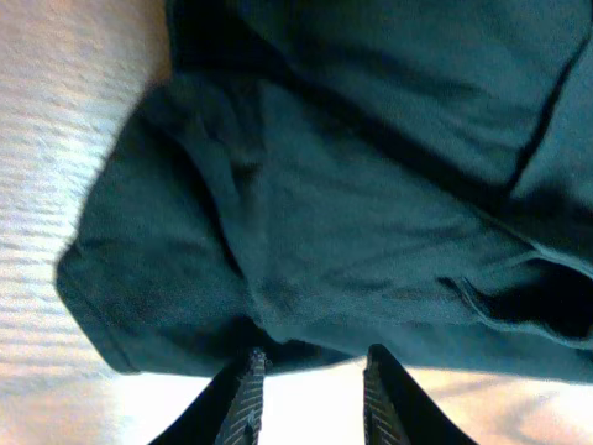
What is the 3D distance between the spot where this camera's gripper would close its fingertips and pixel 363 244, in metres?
0.060

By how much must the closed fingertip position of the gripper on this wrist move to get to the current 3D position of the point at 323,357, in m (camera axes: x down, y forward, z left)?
(0.026, 0.082, -0.010)

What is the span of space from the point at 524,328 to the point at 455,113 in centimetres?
9.1

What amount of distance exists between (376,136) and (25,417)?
186 mm

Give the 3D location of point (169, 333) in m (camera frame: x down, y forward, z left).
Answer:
(0.043, 0.157, 0.049)

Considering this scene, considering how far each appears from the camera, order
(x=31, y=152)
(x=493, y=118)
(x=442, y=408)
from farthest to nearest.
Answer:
(x=442, y=408), (x=493, y=118), (x=31, y=152)

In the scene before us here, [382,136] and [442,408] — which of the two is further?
[442,408]

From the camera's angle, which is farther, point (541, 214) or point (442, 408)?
point (442, 408)

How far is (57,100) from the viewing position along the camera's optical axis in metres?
0.124

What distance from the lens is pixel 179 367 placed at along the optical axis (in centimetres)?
16.6

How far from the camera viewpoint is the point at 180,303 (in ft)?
0.490

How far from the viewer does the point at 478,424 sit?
0.241 m

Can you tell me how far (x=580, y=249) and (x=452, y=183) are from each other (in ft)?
0.179

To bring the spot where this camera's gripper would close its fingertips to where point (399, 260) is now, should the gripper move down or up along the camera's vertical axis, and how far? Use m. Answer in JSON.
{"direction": "up", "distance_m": 0.020}

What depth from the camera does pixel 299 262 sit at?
14.5cm

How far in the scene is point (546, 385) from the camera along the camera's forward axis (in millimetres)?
238

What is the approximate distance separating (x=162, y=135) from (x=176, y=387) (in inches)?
4.54

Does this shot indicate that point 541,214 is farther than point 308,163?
Yes

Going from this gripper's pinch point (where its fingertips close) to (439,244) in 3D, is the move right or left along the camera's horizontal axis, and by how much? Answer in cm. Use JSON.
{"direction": "right", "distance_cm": 5.1}

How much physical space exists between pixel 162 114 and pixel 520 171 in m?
0.138

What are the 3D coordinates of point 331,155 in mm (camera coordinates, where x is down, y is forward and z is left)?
(-23, 135, -12)

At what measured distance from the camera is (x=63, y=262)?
0.143 metres

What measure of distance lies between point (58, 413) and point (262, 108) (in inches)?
6.21

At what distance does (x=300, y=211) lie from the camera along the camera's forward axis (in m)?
0.140

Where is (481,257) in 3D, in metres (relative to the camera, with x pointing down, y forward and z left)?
(0.013, 0.146, -0.068)

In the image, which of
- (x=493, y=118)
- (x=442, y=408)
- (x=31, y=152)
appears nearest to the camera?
(x=31, y=152)

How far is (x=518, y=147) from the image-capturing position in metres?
0.156
